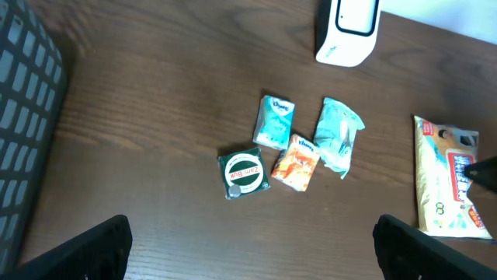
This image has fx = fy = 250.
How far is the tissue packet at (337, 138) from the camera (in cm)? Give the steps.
True size ≈ 6.0 cm
Opposite edges: (316, 131), (352, 144)
Size in the image = √((352 − 316)² + (144 − 131)²) = 38 px
Depth = focal length × true size / size in the image = 250 × 6.0 / 38 = 39.5 cm
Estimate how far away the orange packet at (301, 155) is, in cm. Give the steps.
True size ≈ 7.4 cm
Opposite edges: (287, 184), (309, 140)
Size in the image = √((309 − 287)² + (184 − 140)²) = 49 px
Depth = focal length × true size / size in the image = 250 × 7.4 / 49 = 37.8 cm
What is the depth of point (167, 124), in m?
0.38
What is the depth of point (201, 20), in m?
0.42
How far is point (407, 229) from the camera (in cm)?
7.7
